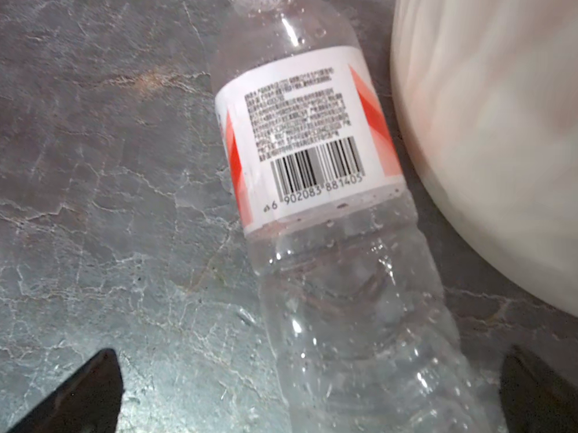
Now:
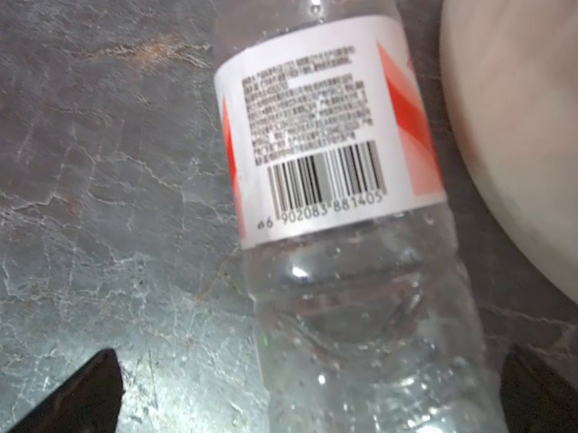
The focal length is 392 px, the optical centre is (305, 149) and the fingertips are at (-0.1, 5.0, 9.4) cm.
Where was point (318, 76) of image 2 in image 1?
[307, 90]
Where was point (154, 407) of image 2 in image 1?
[151, 388]
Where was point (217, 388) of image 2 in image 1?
[206, 368]
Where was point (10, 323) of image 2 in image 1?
[23, 320]
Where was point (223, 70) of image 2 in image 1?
[226, 90]
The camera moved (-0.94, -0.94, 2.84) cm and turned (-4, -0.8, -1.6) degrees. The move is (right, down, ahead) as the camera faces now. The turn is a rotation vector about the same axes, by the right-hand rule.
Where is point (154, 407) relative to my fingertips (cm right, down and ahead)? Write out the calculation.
Same point in image 1: (151, 388)
Lens distortion: small
Corrected for the turn = (151, 388) rotated by (4, 0.8, 1.6) degrees = (157, 347)
Disparity in y = 347 − 407 = -60 px
Pixels from centre = 347 − 149 = 198 px
Depth = (focal length × move down − pixels from centre × move ahead) / disparity = (392 × (-0.94) − 198 × 2.84) / (-60) = (-368.48 − 562.32) / (-60) = -930.8 / (-60) = 15.5 cm
Right of the camera ≈ -6.0 cm
Down from the camera ≈ 9.6 cm
From the fingertips = (right, down, depth) − fingertips = (-6.0, 9.6, 15.5) − (-0.1, 5.0, 9.4) = (-5.9, 4.6, 6.1) cm
Between the fingers? no
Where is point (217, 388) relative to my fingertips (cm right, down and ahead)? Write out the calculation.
Same point in image 1: (206, 368)
Lens distortion: small
Corrected for the turn = (206, 368) rotated by (4, 0.8, 1.6) degrees = (210, 330)
Disparity in y = 330 − 388 = -58 px
Pixels from centre = 330 − 149 = 181 px
Depth = (focal length × move down − pixels from centre × move ahead) / disparity = (392 × (-0.94) − 181 × 2.84) / (-58) = (-368.48 − 514.04) / (-58) = -882.52 / (-58) = 15.2 cm
Right of the camera ≈ -3.4 cm
Down from the camera ≈ 8.7 cm
From the fingertips = (right, down, depth) − fingertips = (-3.4, 8.7, 15.2) − (-0.1, 5.0, 9.4) = (-3.3, 3.7, 5.8) cm
Between the fingers? no
